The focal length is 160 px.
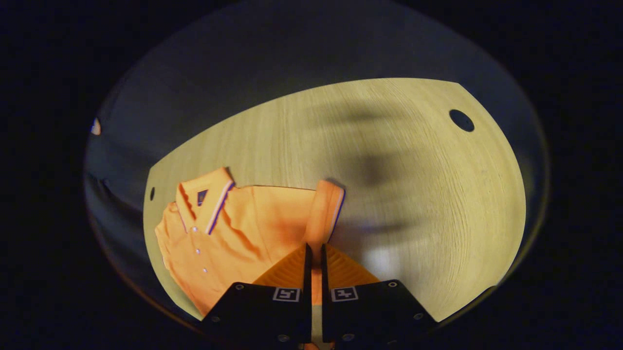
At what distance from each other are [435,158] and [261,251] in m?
0.255

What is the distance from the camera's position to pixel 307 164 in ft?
0.636

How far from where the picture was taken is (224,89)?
0.648 ft

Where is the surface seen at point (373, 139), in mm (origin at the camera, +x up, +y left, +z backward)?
(59, -78, -182)

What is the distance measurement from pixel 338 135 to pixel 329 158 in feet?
0.131

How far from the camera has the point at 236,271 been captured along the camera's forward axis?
6.37 inches

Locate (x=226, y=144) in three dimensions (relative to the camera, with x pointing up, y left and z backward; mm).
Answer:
(75, 159, -252)

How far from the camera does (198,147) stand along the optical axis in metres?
0.283

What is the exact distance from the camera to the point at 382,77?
21.0cm

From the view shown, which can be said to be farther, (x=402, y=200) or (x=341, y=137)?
(x=341, y=137)

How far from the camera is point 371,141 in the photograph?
0.598ft

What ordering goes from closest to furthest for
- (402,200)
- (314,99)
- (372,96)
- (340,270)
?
(340,270) < (402,200) < (372,96) < (314,99)

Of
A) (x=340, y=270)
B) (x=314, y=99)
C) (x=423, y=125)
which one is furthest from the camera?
(x=314, y=99)

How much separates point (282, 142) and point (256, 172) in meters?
0.062

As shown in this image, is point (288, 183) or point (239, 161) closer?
point (288, 183)

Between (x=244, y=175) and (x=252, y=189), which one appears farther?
(x=244, y=175)

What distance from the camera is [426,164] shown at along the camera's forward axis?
0.153m

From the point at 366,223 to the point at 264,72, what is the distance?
28.4 cm

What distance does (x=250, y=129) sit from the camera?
0.248 m

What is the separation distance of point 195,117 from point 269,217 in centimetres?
30.1

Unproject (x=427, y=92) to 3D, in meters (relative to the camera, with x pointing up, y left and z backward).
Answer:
(0.184, -0.213, -0.184)

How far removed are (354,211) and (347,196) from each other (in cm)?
2.0

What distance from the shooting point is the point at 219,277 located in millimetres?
163
